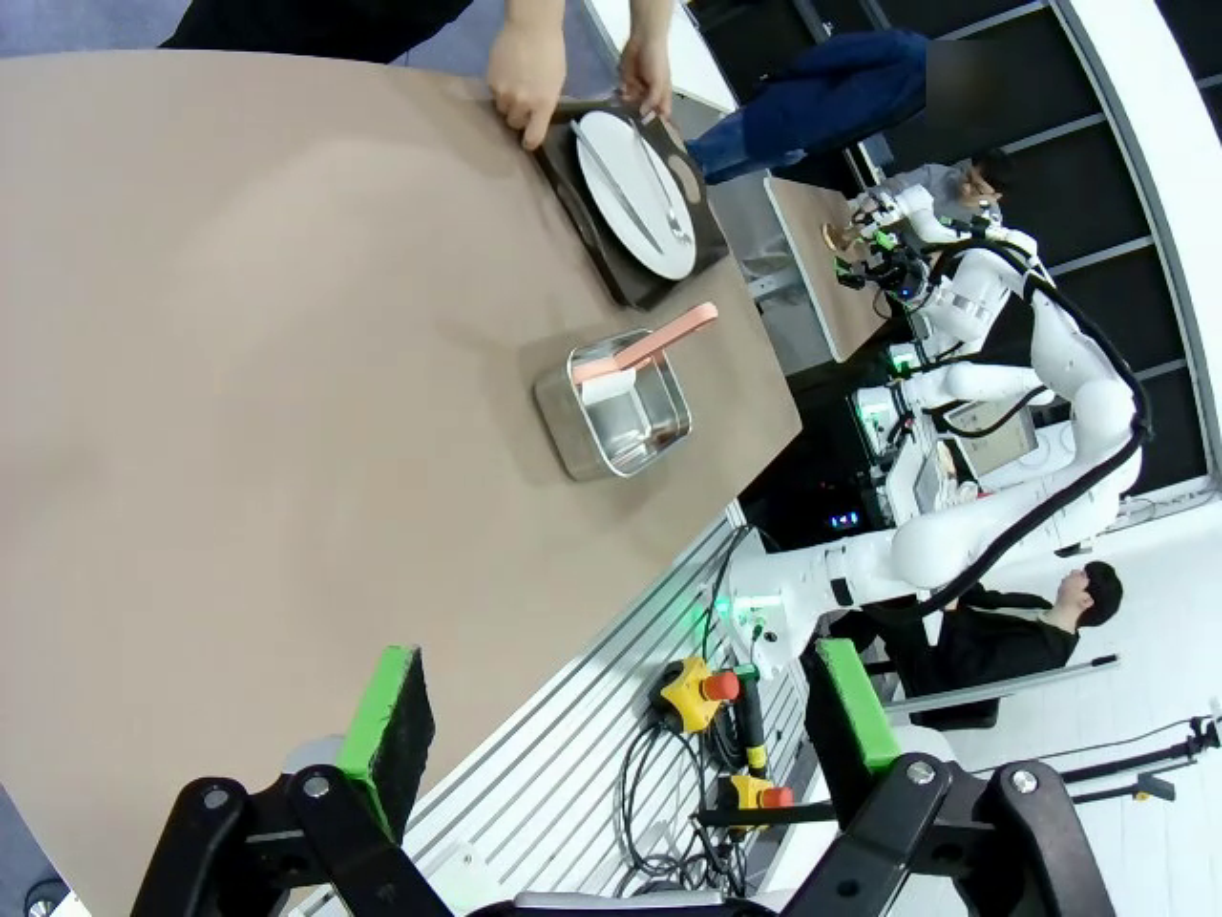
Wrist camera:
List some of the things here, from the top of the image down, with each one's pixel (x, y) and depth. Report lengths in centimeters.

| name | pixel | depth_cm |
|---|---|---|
| white plate | [636, 169] | 91.2 |
| pink spatula | [600, 379] | 65.2 |
| metal square container | [623, 434] | 73.8 |

